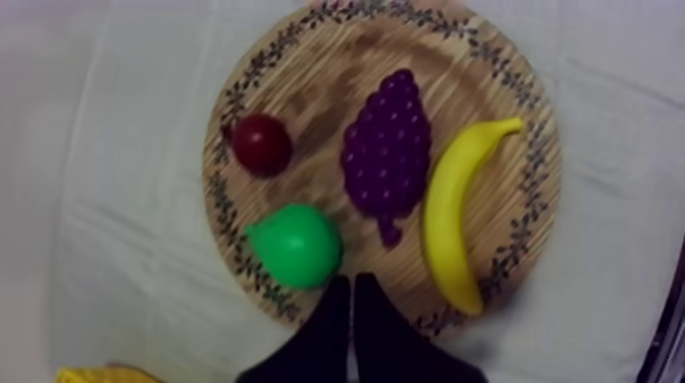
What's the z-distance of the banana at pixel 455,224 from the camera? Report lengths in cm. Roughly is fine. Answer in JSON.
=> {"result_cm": 29}
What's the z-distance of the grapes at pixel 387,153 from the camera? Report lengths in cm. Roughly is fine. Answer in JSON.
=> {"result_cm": 28}
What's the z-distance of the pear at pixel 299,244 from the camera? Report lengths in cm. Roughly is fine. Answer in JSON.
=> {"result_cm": 30}
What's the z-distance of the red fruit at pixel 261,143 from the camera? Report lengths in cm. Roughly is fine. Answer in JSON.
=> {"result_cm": 32}
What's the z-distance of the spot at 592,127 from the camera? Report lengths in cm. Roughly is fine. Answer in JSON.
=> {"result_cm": 29}
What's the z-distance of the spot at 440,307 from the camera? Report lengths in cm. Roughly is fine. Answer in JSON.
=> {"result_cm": 32}
